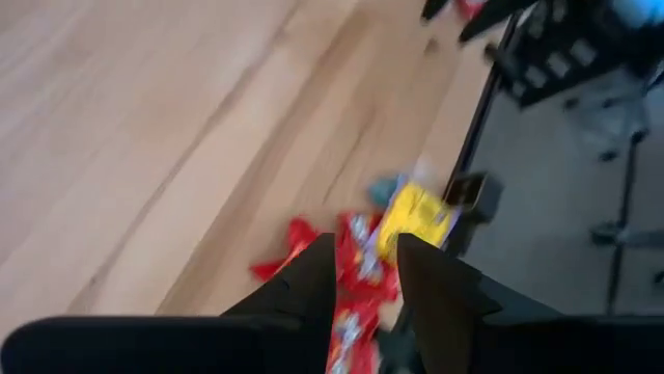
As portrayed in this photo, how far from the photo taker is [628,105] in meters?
2.19

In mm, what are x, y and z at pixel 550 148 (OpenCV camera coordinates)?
(1160, -229, 1796)

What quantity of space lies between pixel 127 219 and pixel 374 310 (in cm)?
20.6

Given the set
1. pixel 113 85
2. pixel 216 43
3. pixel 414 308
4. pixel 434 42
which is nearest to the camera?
pixel 414 308

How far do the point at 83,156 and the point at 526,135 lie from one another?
191.1 centimetres

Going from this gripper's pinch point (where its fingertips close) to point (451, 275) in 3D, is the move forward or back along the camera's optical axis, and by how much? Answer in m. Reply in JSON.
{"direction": "back", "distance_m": 0.035}

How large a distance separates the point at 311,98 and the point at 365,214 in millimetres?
120

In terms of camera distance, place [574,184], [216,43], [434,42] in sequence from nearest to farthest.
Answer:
[216,43] → [434,42] → [574,184]

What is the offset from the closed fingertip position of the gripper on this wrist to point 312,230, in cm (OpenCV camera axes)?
(-2.8, 1.3, 16.4)

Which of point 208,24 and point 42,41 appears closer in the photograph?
point 42,41

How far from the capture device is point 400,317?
1.024ft

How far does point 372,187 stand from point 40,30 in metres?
0.28

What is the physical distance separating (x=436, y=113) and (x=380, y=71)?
0.263 ft

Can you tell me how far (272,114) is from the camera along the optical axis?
0.976ft

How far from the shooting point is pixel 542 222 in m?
1.65

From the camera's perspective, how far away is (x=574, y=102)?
1.98 meters

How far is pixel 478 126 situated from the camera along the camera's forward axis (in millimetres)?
403

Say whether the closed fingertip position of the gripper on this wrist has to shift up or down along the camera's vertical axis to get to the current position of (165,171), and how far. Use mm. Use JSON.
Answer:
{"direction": "up", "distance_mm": 33}

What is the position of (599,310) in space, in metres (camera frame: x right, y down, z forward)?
(1.368, 0.617, 1.722)

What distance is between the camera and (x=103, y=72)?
0.25 m

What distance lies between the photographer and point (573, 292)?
166.1cm

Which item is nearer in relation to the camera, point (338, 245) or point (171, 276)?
point (171, 276)

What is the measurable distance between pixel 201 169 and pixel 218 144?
0.03 m

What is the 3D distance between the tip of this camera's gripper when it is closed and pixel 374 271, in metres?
0.20

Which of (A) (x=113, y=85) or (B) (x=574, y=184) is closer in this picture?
(A) (x=113, y=85)

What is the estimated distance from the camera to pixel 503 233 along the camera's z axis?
4.967 feet

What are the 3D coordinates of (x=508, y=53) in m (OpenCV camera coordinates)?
(0.231, -0.182, 0.443)
